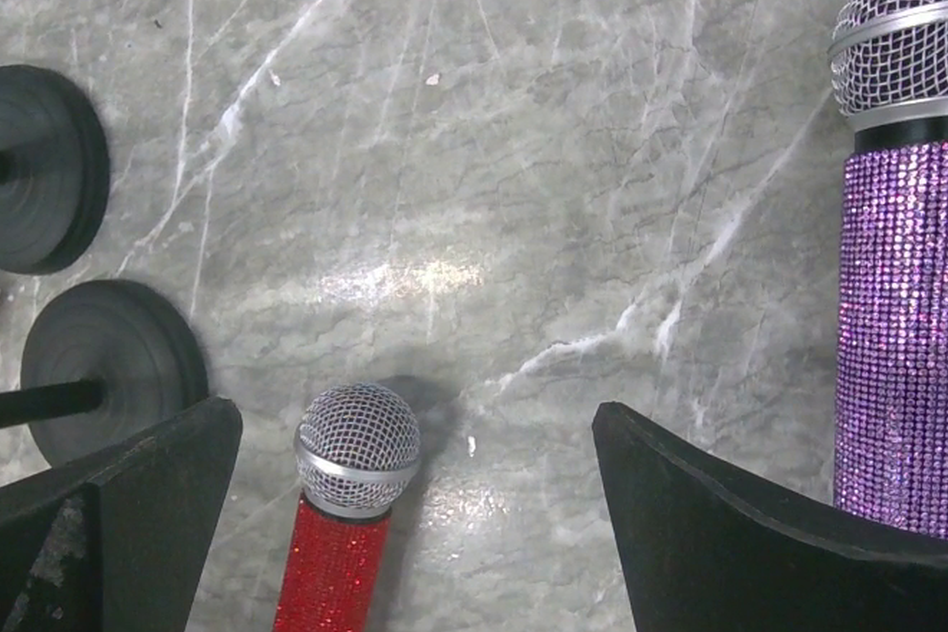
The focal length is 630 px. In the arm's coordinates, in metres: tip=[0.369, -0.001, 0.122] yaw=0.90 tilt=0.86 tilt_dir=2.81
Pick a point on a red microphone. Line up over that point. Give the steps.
Red microphone: at (359, 435)
Where the gripper would land: (523, 358)
Offset right in the image ≈ -0.051 m
Offset up in the image ≈ -0.027 m
Image right, in the arm's axes = (cos(yaw), sin(yaw)) = (cos(0.90), sin(0.90)) = (0.622, 0.783)
Image up, in the arm's axes = (-sin(yaw), cos(yaw)) = (-0.783, 0.622)
Move = offset right · image right + offset up · image up = -0.051 · (0.622, 0.783) + (-0.027) · (-0.783, 0.622) = (-0.011, -0.057) m
New position = tip + move = (0.369, -0.001) + (-0.011, -0.057) = (0.358, -0.058) m
Distance to move = √((-0.011)² + (-0.057)²) = 0.058 m
Lined up to begin with (within 0.02 m)? 0.058 ≥ 0.02, so no
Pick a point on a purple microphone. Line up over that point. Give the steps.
Purple microphone: at (930, 46)
Where the gripper would land: (523, 358)
Offset right in the image ≈ 0.120 m
Offset up in the image ≈ 0.094 m
Image right, in the arm's axes = (cos(yaw), sin(yaw)) = (cos(0.90), sin(0.90)) = (0.622, 0.783)
Image up, in the arm's axes = (-sin(yaw), cos(yaw)) = (-0.783, 0.622)
Move = offset right · image right + offset up · image up = 0.120 · (0.622, 0.783) + 0.094 · (-0.783, 0.622) = (0.001, 0.152) m
New position = tip + move = (0.369, -0.001) + (0.001, 0.152) = (0.370, 0.151) m
Distance to move = √(0.001² + 0.152²) = 0.152 m
Lined up to begin with (within 0.02 m)? 0.152 ≥ 0.02, so no
